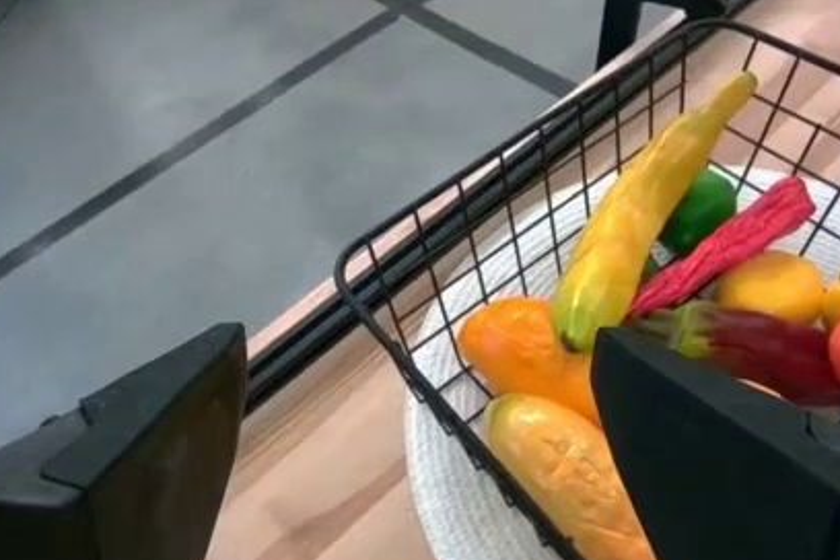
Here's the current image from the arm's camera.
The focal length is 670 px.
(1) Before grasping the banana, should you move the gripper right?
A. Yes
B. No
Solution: A.
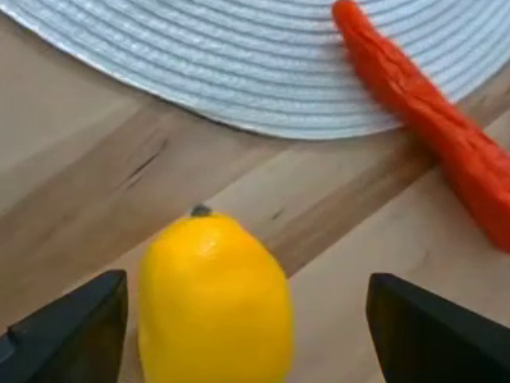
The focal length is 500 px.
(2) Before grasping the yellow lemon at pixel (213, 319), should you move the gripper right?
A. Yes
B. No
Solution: B.
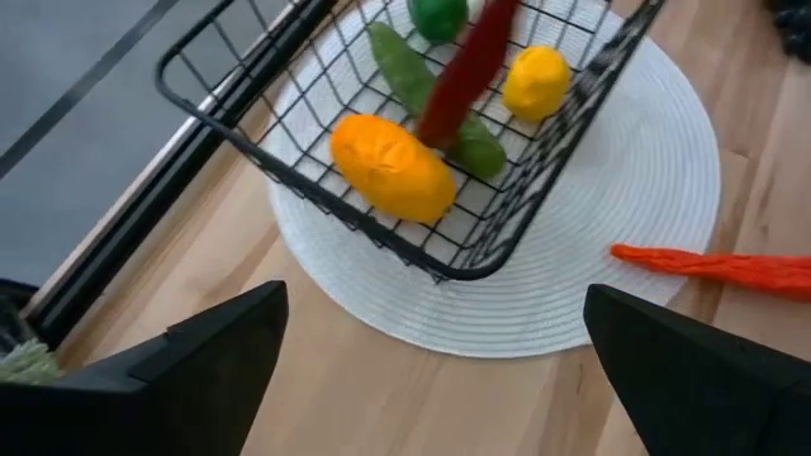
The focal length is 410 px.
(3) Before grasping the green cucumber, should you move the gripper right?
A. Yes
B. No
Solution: B.
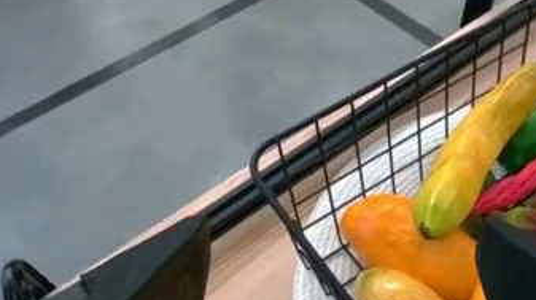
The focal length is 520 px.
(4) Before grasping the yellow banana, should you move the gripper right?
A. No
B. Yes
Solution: B.
